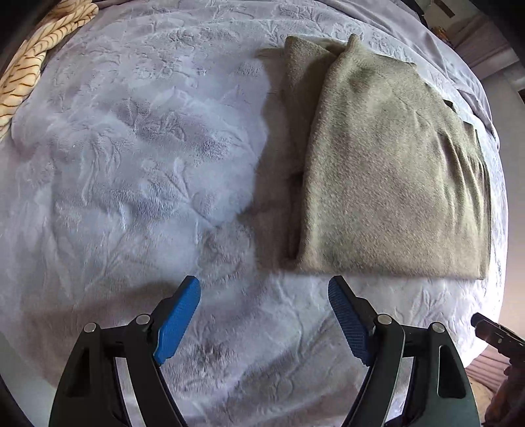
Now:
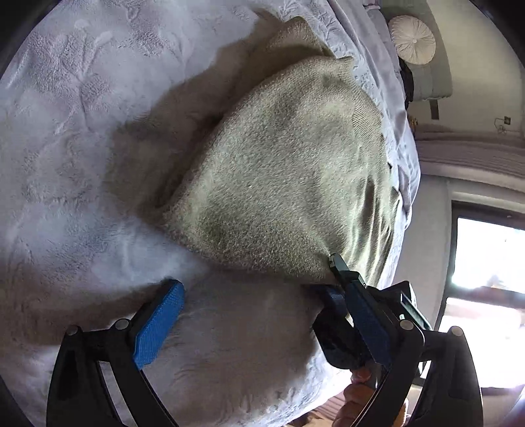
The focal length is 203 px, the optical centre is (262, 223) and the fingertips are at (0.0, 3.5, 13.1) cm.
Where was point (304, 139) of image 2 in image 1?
[368, 151]
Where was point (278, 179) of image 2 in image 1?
[365, 194]
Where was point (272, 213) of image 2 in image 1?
[370, 222]
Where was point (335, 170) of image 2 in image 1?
[406, 153]
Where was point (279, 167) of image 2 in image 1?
[361, 185]
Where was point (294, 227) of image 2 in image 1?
[391, 224]
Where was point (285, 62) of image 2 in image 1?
[315, 97]
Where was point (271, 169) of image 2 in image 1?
[356, 190]
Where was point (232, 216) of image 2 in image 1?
[339, 240]
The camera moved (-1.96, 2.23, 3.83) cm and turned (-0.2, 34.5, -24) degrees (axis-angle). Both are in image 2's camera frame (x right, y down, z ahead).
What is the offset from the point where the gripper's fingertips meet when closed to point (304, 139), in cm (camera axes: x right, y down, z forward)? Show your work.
Match in image 1: (368, 151)
Lens distortion: too large to triangulate
Estimated depth ≈ 13.1 cm
Right of the camera ≈ 2.9 cm
Down from the camera ≈ -5.9 cm
From the fingertips = (right, down, depth) − fingertips = (2.9, -5.9, 13.1) − (0.0, 3.5, 13.1) = (2.9, -9.4, 0.0) cm
Between the fingers? no
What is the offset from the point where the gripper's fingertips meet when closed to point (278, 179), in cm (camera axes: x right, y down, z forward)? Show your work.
Match in image 1: (365, 194)
Lens distortion: too large to triangulate
Estimated depth ≈ 12.4 cm
Right of the camera = (x − centre x) × depth / focal length = (278 − 262) × 12.4 / 203 = 1.0 cm
Down from the camera = (y − centre y) × depth / focal length = (179 − 223) × 12.4 / 203 = -2.7 cm
From the fingertips = (right, down, depth) − fingertips = (1.0, -2.7, 12.4) − (0.0, 3.5, 13.1) = (1.0, -6.2, -0.7) cm
Between the fingers? no
